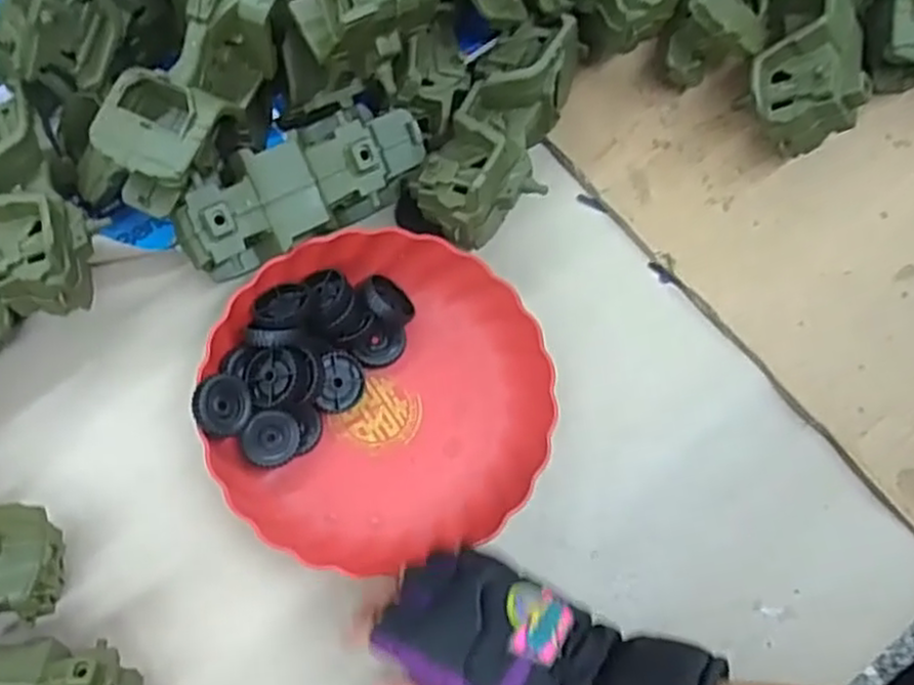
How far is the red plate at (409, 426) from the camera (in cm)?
53.2
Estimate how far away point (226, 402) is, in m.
0.502
